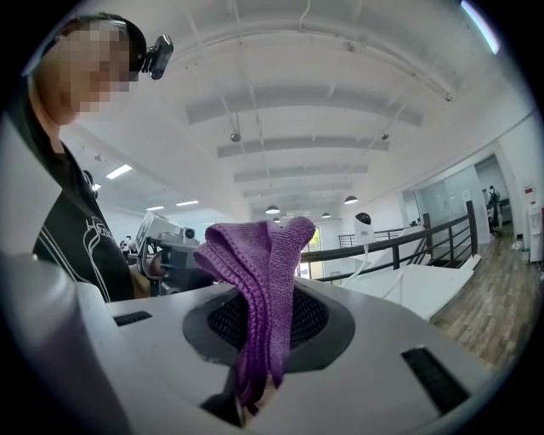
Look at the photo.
1. the depth at point (246, 148)?
[a] 186 cm [b] 698 cm [c] 96 cm [d] 361 cm
[d] 361 cm
2. the depth at point (373, 223)?
[a] 524 cm [b] 807 cm
[a] 524 cm
3. the depth at point (304, 213)?
[a] 816 cm [b] 547 cm [c] 246 cm [d] 367 cm
[a] 816 cm
4. the depth at point (268, 155)?
[a] 188 cm [b] 408 cm
[b] 408 cm
5. the depth at point (372, 124)?
[a] 160 cm [b] 256 cm
[b] 256 cm
